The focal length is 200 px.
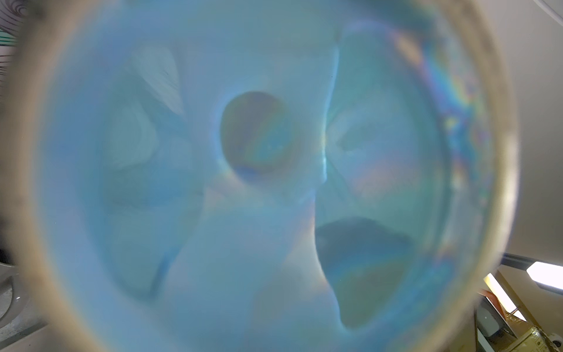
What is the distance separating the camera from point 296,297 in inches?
2.63

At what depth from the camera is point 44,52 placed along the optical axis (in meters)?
0.06

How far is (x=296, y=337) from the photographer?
6.4 centimetres

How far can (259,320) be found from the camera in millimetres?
61

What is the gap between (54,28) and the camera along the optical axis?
0.06 metres
